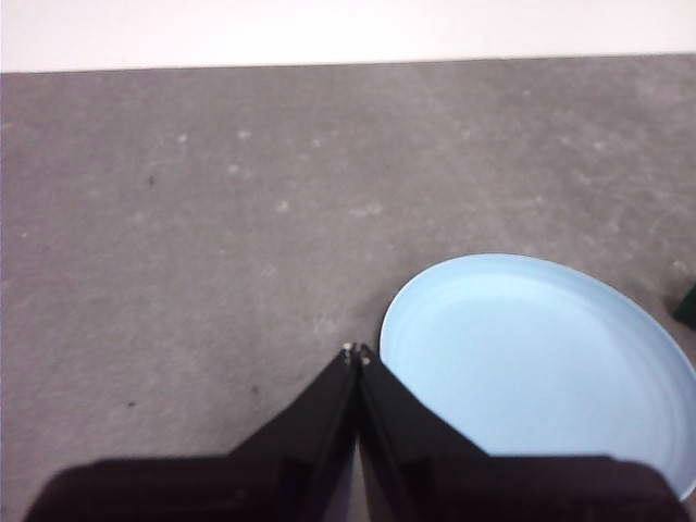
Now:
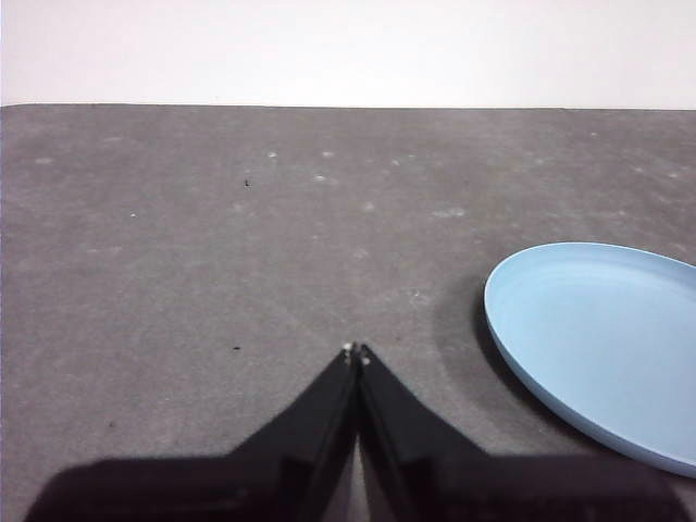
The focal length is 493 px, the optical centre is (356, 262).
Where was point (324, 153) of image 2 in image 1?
[240, 134]
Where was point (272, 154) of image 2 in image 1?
[182, 138]
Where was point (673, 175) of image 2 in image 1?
[598, 146]
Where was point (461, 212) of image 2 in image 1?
[378, 208]
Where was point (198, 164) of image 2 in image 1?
[99, 158]
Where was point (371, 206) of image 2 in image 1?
[285, 205]
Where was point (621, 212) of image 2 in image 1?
[538, 198]
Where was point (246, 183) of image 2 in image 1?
[151, 181]
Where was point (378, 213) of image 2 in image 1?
[293, 215]
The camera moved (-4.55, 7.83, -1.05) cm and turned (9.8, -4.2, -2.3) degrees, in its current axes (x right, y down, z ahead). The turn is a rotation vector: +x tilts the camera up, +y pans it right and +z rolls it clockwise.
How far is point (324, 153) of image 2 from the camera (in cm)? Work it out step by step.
In image 1: (240, 134)
Lens distortion: small
Corrected for the turn = (240, 134) rotated by (-9.8, 4.2, 2.3) degrees = (284, 219)
Parallax in y = 219 - 153 = 66 px
Pixels from centre = 219 - 262 = -43 px
Depth = (focal length * move down - pixels from centre * move ahead) / parallax = (493 * 7.83 - (-43) * (-1.05)) / 66 = (3860.19 - 45.15) / 66 = 3815.04 / 66 = 57.8 cm
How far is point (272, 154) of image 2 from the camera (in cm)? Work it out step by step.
In image 1: (182, 138)
Lens distortion: small
Corrected for the turn = (182, 138) rotated by (-9.8, 4.2, 2.3) degrees = (229, 221)
Parallax in y = 221 - 154 = 67 px
Pixels from centre = 221 - 262 = -41 px
Depth = (focal length * move down - pixels from centre * move ahead) / parallax = (493 * 7.83 - (-41) * (-1.05)) / 67 = (3860.19 - 43.05) / 67 = 3817.14 / 67 = 57.0 cm
